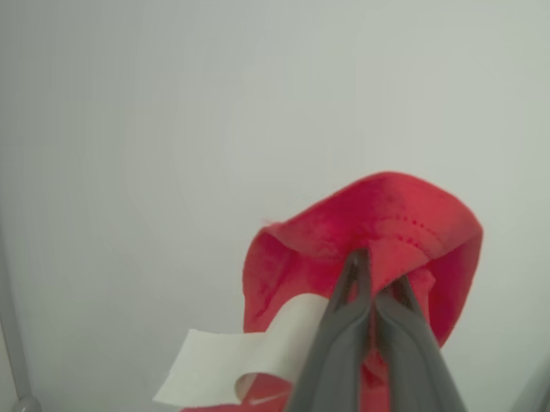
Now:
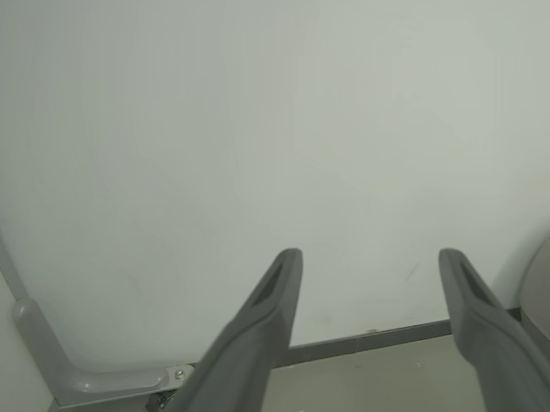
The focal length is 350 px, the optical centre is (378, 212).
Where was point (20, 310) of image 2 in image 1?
[21, 411]
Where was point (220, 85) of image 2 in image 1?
[268, 196]
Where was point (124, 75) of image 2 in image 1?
[178, 181]
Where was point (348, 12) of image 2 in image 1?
[396, 139]
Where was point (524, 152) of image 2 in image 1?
out of view
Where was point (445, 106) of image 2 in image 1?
[478, 225]
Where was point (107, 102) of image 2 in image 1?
[156, 205]
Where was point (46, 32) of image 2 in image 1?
[112, 138]
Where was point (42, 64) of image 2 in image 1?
[102, 166]
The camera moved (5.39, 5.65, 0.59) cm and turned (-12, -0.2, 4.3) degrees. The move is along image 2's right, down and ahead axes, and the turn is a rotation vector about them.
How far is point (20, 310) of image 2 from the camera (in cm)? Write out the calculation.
Same point in image 1: (21, 411)
Lens distortion: too large to triangulate
Estimated depth ≈ 43.7 cm
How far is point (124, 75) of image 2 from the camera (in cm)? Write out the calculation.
Same point in image 1: (178, 181)
Lens distortion: too large to triangulate
Estimated depth ≈ 39.8 cm
